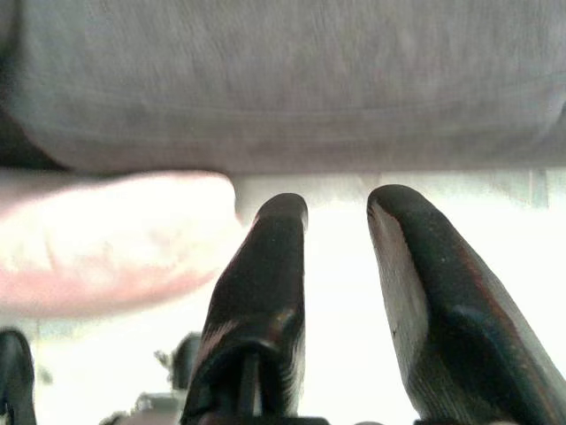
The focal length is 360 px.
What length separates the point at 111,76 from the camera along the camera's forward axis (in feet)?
0.87

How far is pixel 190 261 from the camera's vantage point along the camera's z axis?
16.95 inches

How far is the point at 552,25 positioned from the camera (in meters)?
0.32

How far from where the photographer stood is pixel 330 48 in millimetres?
284

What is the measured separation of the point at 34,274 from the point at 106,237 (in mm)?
83

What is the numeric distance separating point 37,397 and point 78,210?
0.43 meters

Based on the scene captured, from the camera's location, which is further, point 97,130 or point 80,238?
point 80,238

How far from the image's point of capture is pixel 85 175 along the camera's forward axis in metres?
0.35

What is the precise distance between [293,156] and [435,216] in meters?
0.32

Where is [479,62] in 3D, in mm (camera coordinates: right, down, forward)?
(175, -130, 316)

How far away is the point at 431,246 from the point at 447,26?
11.87 inches

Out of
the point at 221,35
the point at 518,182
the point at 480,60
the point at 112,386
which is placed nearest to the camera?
the point at 221,35

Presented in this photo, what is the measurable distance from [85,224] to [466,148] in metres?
0.43

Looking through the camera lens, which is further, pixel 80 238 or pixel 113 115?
pixel 80 238

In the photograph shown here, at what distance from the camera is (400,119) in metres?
0.35

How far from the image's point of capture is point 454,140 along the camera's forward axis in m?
0.40

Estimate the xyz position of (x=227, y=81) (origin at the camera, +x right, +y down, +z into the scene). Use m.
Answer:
(-0.043, -0.100, 0.282)

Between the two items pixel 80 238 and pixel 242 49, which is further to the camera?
pixel 80 238

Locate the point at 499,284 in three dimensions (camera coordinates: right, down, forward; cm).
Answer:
(3.8, 1.3, 6.2)

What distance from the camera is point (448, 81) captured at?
0.32 metres

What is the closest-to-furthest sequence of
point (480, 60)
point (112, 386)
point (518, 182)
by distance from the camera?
point (480, 60) < point (112, 386) < point (518, 182)

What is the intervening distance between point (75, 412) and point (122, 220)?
437 millimetres

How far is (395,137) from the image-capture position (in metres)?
0.38
